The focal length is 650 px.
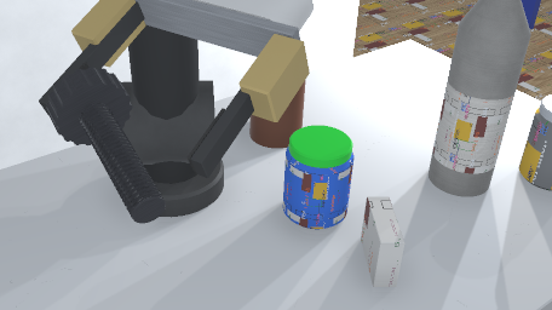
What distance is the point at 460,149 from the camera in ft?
2.847

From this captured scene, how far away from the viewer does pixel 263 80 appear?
29.6 centimetres

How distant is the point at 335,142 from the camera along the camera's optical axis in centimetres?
80.3

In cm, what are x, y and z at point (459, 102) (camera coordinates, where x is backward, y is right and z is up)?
(-83.9, 23.8, 6.8)

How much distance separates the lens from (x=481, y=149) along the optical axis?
0.862m

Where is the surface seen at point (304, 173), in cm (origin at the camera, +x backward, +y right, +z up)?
(-78.6, 3.5, -2.3)

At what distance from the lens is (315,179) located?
0.785m

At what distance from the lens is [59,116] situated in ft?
1.002

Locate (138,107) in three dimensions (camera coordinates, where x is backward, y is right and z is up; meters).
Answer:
(-0.787, -0.166, 0.058)

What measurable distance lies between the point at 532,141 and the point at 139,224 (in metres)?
0.552

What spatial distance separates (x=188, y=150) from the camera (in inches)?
31.85

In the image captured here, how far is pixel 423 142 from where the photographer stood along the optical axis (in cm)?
102.0

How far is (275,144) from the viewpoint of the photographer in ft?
3.234
